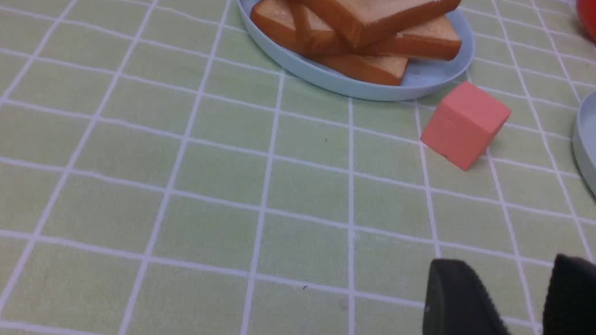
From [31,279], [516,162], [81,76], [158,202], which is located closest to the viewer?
[31,279]

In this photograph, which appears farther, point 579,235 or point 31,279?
point 579,235

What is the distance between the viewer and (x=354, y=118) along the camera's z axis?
0.333 m

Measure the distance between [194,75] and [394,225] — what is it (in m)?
0.155

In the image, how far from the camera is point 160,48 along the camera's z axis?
335 millimetres

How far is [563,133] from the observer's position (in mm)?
376

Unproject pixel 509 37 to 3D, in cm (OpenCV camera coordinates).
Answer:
(18.8, -11.6, 45.7)

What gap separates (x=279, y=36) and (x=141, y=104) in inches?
4.48

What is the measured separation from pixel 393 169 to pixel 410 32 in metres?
0.106

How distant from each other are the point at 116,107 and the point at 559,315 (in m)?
0.251

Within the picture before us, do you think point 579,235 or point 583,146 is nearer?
point 579,235

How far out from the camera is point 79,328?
0.208 metres

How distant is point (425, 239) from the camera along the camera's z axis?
278 millimetres

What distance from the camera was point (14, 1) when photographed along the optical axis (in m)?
0.334

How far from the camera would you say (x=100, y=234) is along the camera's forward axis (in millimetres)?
237

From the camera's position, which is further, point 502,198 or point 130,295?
point 502,198

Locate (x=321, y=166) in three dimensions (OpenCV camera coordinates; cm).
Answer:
(1.4, -0.1, 29.8)

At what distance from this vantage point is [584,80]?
1.428ft

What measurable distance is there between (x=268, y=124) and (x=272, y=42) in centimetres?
6.4

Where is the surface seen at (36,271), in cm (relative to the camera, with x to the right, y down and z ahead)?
(-10.9, 4.3, 22.0)

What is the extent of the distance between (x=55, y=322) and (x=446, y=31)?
301 mm

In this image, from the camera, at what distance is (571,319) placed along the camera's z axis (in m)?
0.103

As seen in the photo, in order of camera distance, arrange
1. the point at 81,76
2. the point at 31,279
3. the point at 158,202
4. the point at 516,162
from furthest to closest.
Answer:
the point at 516,162 > the point at 81,76 > the point at 158,202 > the point at 31,279
